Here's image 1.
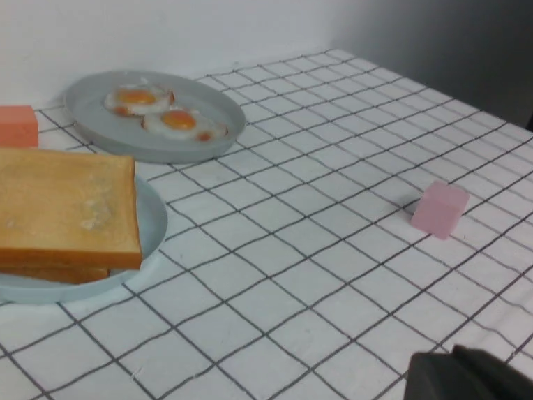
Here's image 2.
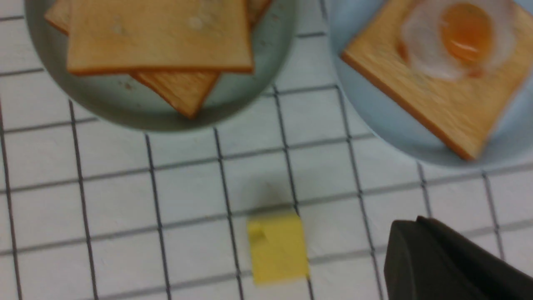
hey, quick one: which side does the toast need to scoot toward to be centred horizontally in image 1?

right

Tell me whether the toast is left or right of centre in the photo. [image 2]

right

